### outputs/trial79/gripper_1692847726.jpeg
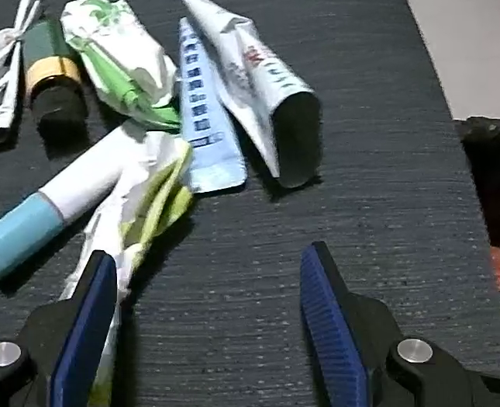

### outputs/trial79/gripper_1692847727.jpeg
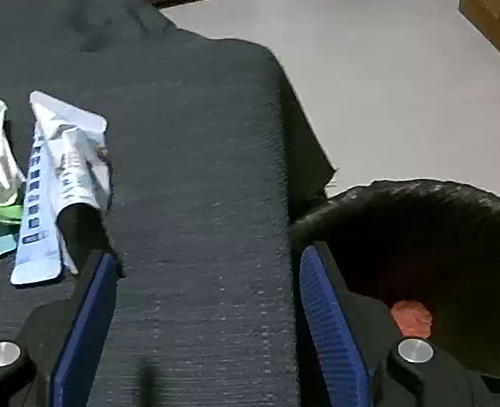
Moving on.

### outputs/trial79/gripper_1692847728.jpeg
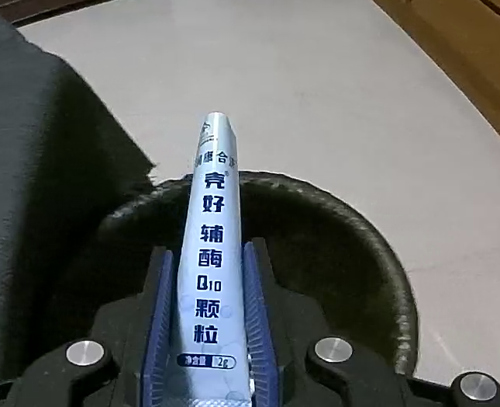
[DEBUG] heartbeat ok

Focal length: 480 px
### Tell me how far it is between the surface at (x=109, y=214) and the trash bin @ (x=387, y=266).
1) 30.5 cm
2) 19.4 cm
2)

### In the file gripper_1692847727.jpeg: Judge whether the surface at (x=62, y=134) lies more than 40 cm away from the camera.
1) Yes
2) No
2)

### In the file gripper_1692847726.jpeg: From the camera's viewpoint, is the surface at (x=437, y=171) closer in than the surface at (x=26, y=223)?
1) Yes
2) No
2)

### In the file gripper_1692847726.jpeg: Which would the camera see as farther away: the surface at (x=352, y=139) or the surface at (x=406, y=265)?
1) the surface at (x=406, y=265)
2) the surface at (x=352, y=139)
2)

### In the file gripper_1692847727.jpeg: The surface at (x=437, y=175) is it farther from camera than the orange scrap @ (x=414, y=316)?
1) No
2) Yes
2)

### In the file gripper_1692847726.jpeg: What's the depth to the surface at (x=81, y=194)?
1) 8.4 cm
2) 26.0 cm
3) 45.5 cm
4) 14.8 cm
4)

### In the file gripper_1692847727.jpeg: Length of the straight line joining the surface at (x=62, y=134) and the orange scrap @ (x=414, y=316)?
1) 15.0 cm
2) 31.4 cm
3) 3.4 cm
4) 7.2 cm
2)

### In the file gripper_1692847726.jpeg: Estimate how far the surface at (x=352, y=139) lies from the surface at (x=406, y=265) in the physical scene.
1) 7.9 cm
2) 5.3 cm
2)

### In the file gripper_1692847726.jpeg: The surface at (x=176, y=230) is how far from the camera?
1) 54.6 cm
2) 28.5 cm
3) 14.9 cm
3)

